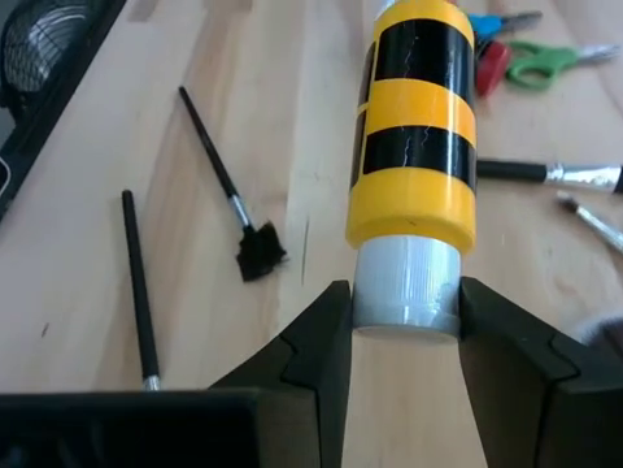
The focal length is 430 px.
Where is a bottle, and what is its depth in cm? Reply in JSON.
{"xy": [409, 229], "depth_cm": 9.7}
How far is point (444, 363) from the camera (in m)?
0.189
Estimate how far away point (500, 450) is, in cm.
7.7
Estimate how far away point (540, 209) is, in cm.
24.6
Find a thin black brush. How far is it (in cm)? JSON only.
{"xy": [147, 346], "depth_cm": 17.8}
